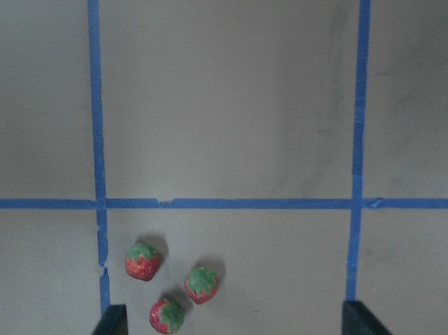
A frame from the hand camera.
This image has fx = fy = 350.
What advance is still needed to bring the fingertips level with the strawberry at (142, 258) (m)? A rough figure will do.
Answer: 0.16
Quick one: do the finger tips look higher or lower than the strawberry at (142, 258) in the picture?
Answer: Lower
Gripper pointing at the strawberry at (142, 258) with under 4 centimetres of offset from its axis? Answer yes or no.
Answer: No
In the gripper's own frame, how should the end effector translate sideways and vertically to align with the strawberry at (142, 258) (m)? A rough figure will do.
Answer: left 0.07 and down 0.03
